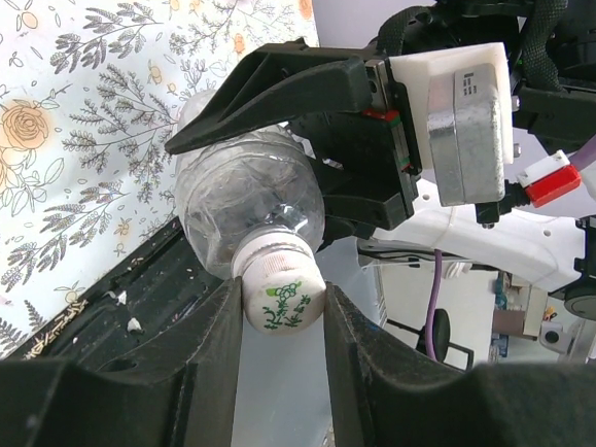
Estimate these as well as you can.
Moving right, would the gripper be retreating from the bottle? Answer: Yes
the spot where the bottle at (x=250, y=211) is: what camera-relative move (left/right, up/down, forward/back) gets the white cap at (x=276, y=265) there? Answer: Left by 0.012 metres, then up by 0.021 metres, then forward by 0.038 metres
